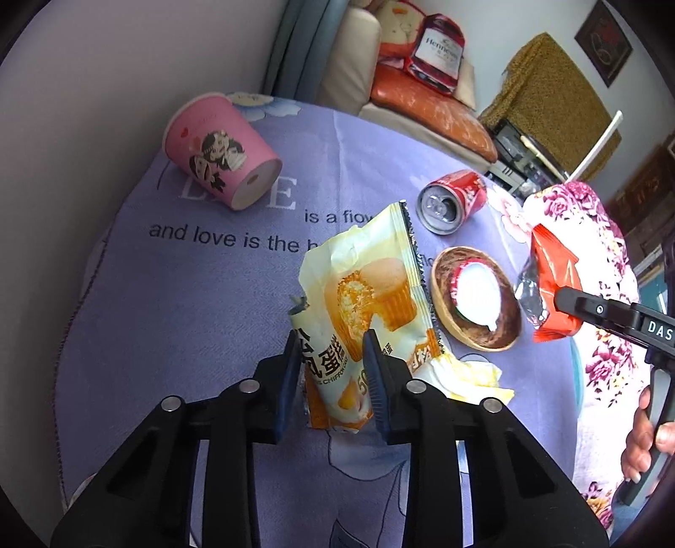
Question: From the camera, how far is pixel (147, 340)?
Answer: Approx. 12.8 cm

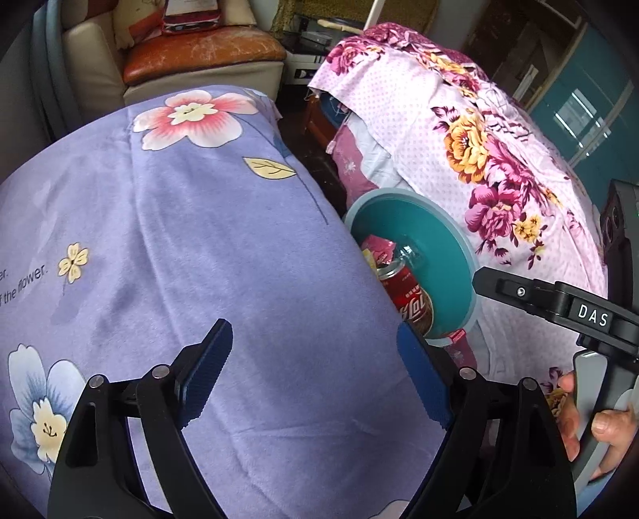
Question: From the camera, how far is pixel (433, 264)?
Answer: Approx. 40.8 cm

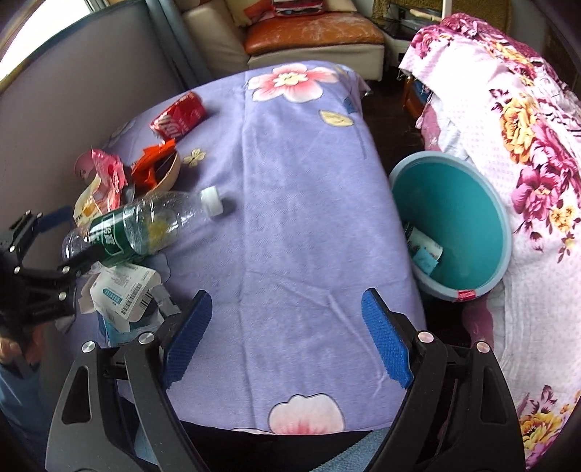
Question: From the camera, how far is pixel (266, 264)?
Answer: Approx. 21.6 cm

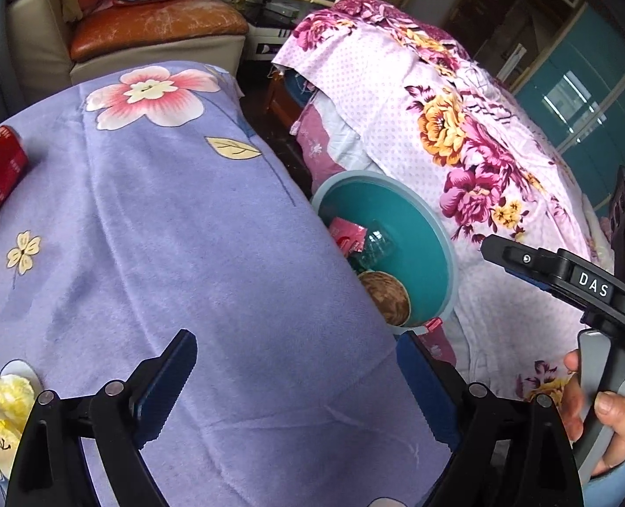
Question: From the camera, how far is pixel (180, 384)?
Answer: Approx. 8.5 cm

